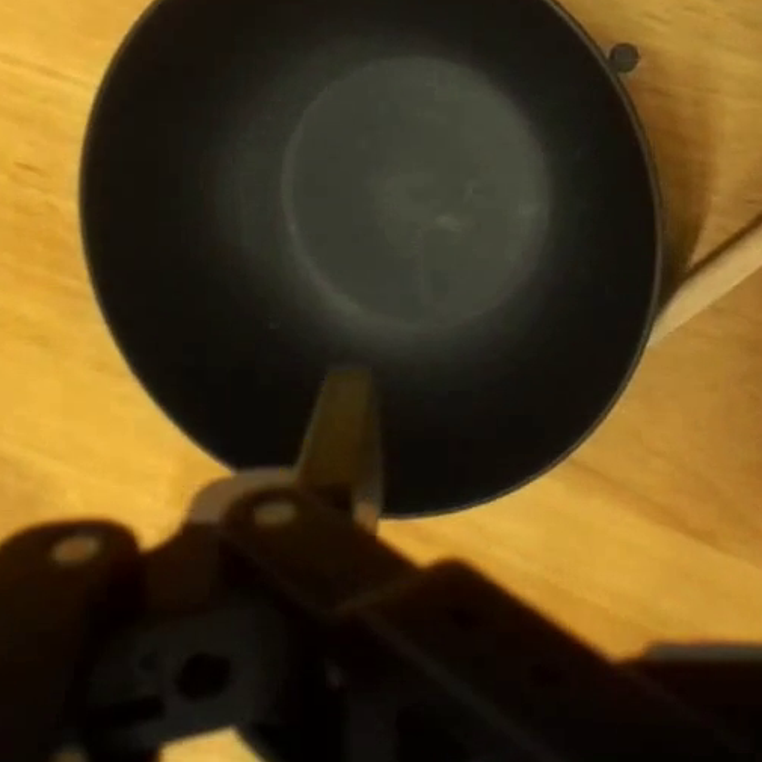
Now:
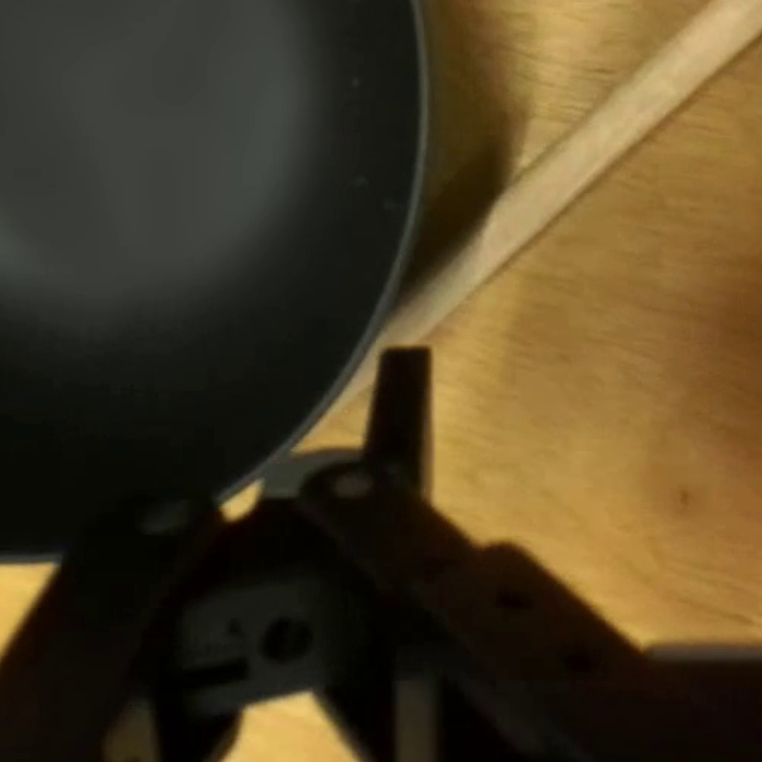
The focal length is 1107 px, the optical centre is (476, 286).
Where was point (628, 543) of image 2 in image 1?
[749, 510]
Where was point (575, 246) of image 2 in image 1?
[726, 315]
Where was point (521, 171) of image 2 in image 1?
[694, 265]
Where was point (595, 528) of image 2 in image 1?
[726, 499]
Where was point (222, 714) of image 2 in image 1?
on the gripper
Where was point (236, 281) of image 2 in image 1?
[491, 326]
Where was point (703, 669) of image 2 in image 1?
on the gripper
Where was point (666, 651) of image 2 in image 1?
on the gripper
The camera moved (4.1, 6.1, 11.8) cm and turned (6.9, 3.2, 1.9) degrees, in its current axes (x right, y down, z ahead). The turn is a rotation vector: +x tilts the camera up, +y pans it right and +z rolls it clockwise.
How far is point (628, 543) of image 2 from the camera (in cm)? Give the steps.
Match in image 1: (749, 510)
Lens distortion: small
Corrected for the turn = (749, 510) rotated by (-6.9, -3.2, -1.9) degrees = (701, 641)
Parallax in y = 641 - 543 = 98 px
Pixels from centre = 641 - 286 = 355 px
Depth = (focal length * move down - pixels from centre * move ahead) / parallax = (1107 * 6.1 - 355 * 11.8) / 98 = (6752.7 - 4189) / 98 = 2563.7 / 98 = 26.2 cm
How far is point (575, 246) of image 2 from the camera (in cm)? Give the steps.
Match in image 1: (726, 315)
Lens distortion: small
Corrected for the turn = (726, 315) rotated by (-6.9, -3.2, -1.9) degrees = (667, 441)
Parallax in y = 441 - 246 = 195 px
Pixels from centre = 441 - 286 = 155 px
Depth = (focal length * move down - pixels from centre * move ahead) / parallax = (1107 * 6.1 - 155 * 11.8) / 195 = (6752.7 - 1829) / 195 = 4923.7 / 195 = 25.2 cm
